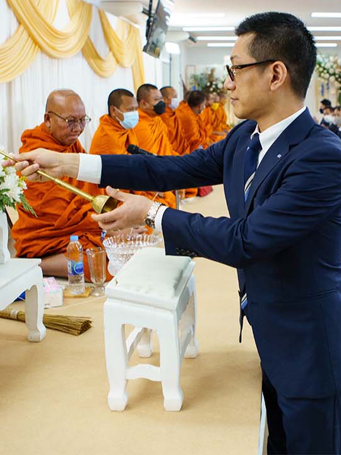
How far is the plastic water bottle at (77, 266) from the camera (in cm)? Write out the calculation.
Edge pixels: (75, 235), (76, 297)
True span ≈ 28.8 cm
Span in the image = √((76 - 75)² + (297 - 235)²) = 62 px
Focal length ≈ 570 px
Depth = focal length × true span / span in the image = 570 × 28.8 / 62 = 264.8 cm
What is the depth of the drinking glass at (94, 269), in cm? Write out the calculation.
Edge pixels: (94, 247), (102, 295)
True span ≈ 22.8 cm
Span in the image = √((102 - 94)² + (295 - 247)²) = 49 px
Depth = focal length × true span / span in the image = 570 × 22.8 / 49 = 265.2 cm
